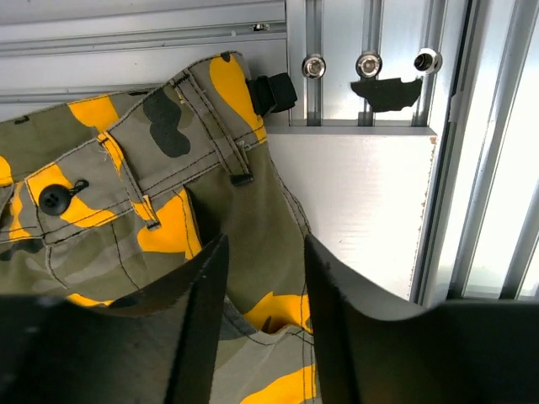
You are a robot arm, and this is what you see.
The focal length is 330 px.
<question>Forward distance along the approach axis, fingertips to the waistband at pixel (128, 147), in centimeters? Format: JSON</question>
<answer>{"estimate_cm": 5.4}</answer>
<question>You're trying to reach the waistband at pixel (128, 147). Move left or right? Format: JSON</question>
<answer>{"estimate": "left"}</answer>
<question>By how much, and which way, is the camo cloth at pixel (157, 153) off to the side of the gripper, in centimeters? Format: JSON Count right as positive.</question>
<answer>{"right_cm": -5.8}</answer>
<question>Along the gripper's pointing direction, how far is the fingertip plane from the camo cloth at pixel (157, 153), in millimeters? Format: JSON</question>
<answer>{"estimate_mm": 50}</answer>
